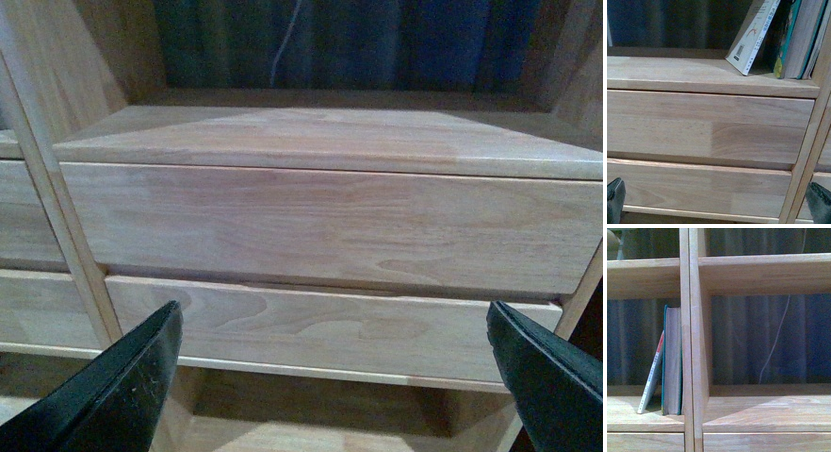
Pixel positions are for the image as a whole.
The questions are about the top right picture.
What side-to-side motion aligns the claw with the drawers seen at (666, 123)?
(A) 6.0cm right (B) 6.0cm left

(B) 6.0cm left

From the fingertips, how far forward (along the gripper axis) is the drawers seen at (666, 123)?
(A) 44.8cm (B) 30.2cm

(B) 30.2cm

